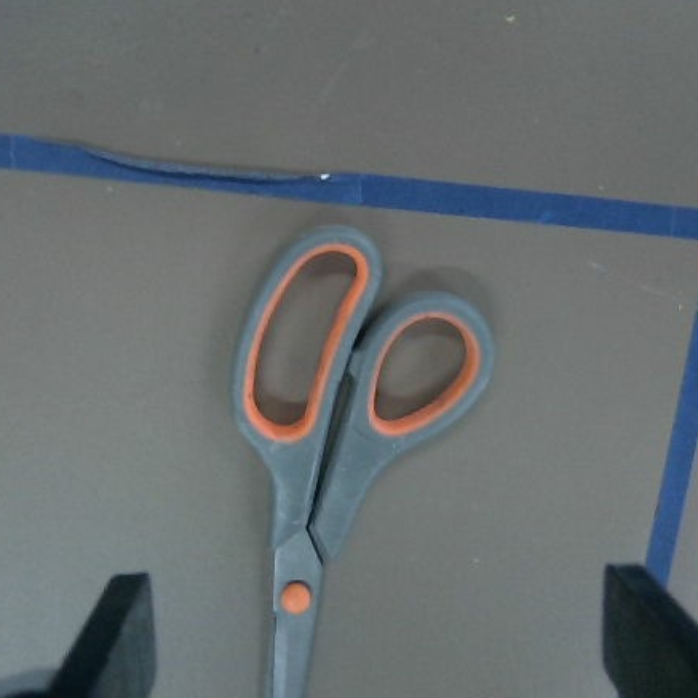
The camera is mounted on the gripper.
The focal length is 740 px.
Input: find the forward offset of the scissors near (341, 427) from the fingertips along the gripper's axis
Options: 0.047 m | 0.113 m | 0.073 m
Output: 0.073 m
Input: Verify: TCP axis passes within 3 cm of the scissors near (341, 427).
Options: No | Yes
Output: Yes
